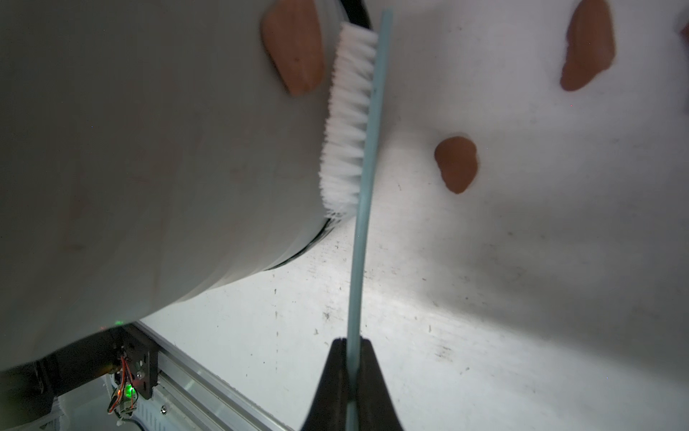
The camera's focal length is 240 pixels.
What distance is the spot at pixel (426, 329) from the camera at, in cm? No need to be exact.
approximately 15 cm
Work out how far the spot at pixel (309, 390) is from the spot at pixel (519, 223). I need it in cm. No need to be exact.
approximately 18 cm
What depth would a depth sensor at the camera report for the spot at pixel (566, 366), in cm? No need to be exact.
approximately 12 cm
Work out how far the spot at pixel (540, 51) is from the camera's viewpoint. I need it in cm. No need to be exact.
approximately 11 cm
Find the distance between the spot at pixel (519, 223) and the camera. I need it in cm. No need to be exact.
approximately 12 cm
